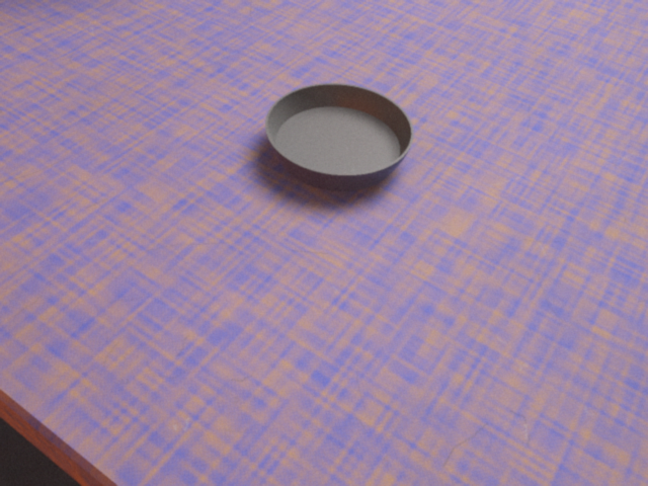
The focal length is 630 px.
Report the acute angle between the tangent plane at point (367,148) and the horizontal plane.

0°

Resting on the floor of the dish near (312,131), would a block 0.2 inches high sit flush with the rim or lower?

Yes

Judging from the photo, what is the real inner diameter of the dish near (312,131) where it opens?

2.5 inches

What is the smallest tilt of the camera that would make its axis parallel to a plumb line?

42°

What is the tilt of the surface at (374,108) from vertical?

23°

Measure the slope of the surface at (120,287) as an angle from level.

0°

